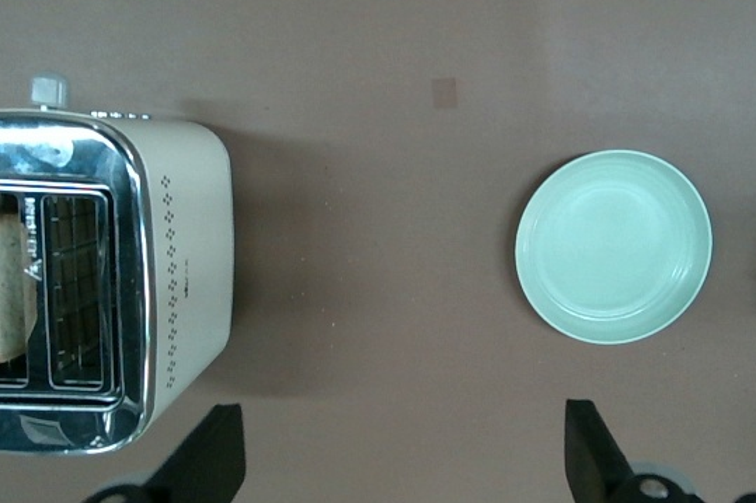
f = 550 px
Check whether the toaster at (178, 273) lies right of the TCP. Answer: no
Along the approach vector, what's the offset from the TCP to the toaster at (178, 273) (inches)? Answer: 10.0
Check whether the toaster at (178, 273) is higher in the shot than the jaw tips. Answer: yes
